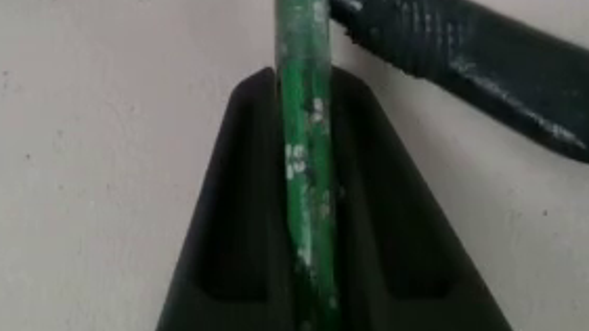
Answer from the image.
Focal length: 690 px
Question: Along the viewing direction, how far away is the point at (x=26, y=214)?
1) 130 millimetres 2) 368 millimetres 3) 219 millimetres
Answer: 1

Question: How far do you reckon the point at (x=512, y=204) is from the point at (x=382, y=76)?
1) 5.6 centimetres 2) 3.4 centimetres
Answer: 2

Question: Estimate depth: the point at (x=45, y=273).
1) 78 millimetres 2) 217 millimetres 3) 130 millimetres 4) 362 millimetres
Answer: 3

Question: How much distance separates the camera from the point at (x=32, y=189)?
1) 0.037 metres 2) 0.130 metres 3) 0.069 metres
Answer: 2

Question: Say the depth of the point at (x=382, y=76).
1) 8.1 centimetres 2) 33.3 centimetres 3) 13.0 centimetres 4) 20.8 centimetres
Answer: 3

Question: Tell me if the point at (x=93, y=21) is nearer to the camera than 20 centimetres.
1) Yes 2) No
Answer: 1

